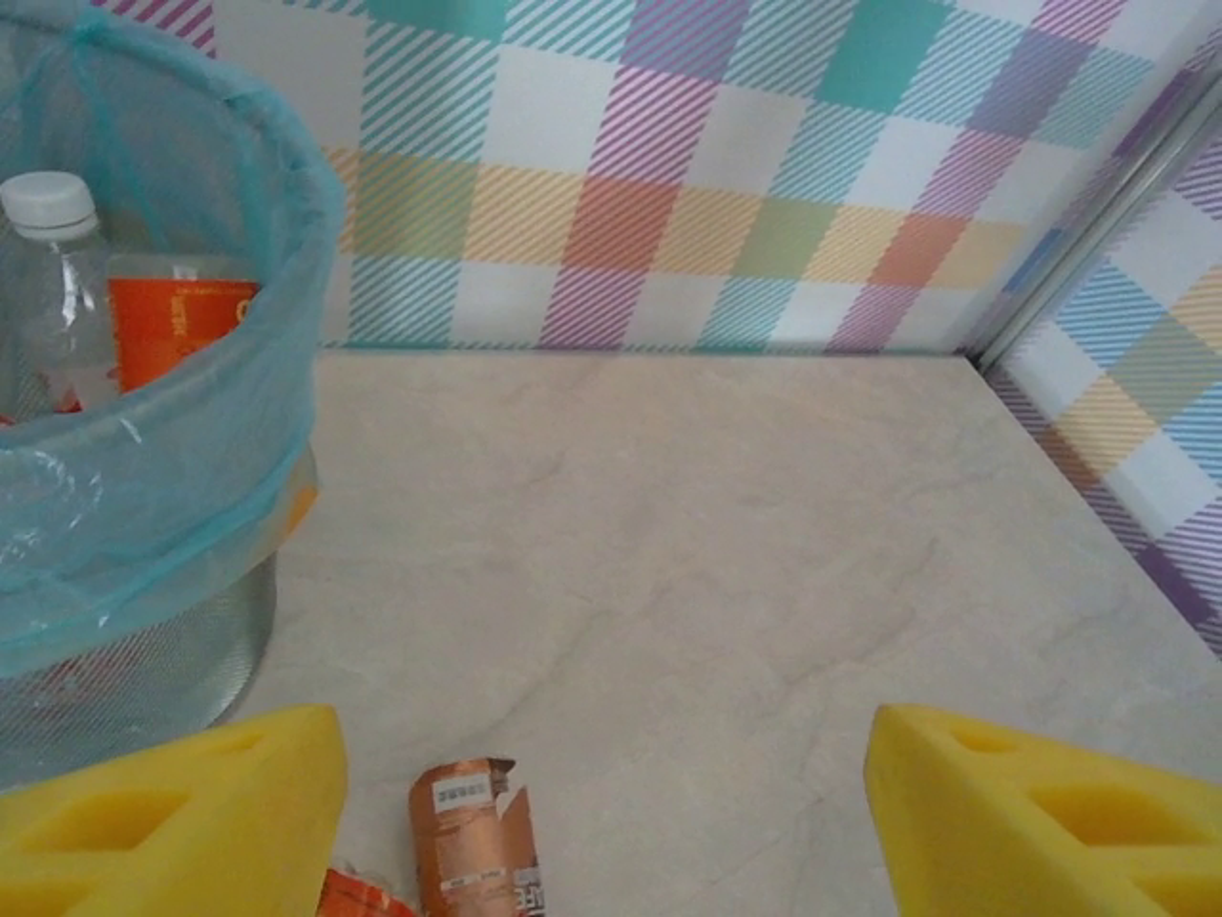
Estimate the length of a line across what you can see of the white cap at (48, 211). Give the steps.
Real size ~ 3.0 cm
Endpoints: (48, 172), (48, 239)
Size in the image = 239 - 172 = 67 px
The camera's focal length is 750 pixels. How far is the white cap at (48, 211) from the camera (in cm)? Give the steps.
Depth = focal length * real size / size in the image = 750 * 3.0 / 67 = 33.6 cm
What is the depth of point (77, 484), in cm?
17.8
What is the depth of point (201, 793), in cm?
6.8
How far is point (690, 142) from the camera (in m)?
0.61
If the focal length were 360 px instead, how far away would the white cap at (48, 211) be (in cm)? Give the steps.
Depth = focal length * real size / size in the image = 360 * 3.0 / 67 = 16.1 cm
